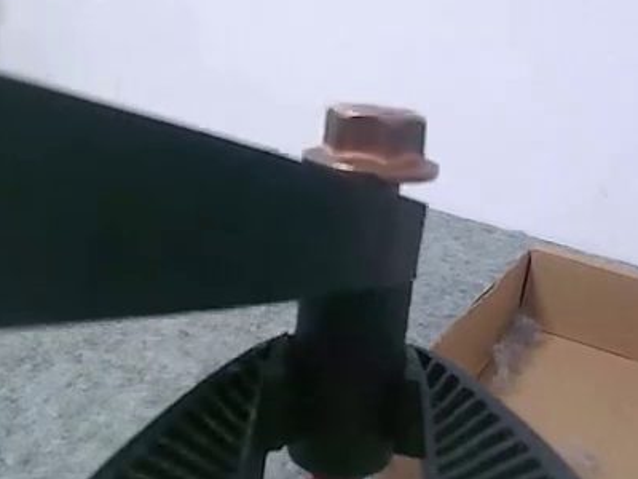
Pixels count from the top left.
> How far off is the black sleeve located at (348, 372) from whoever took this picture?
11.8 centimetres
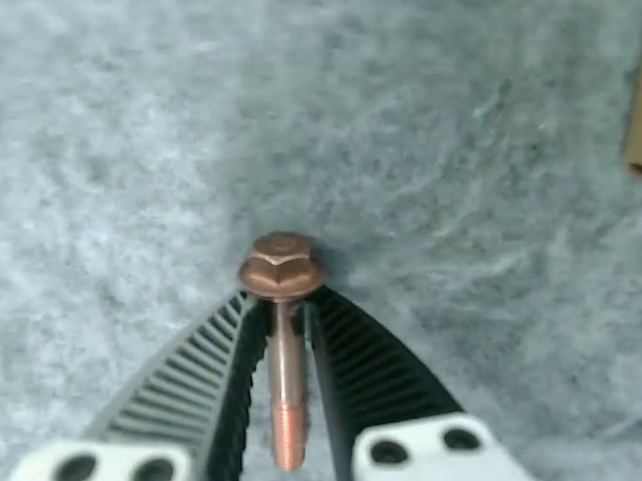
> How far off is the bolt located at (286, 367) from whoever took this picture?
11.9 centimetres
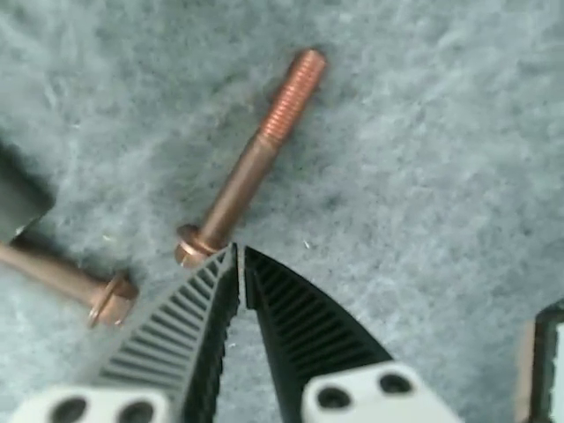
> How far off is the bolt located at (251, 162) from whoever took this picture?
12.3 centimetres
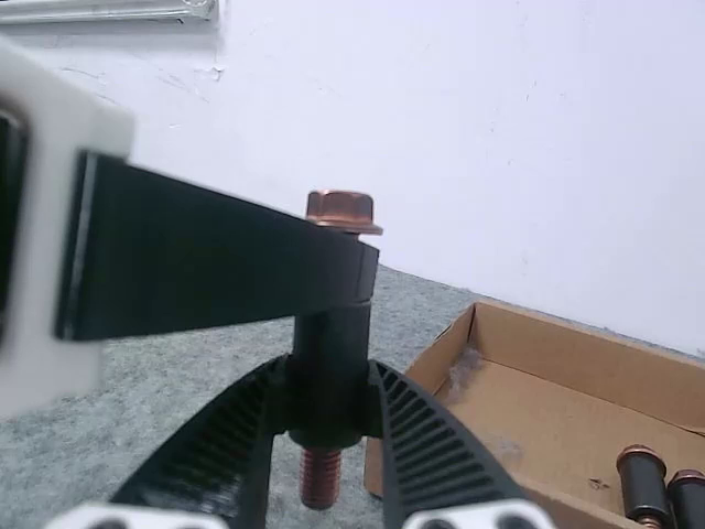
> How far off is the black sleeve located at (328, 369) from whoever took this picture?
11.5 centimetres
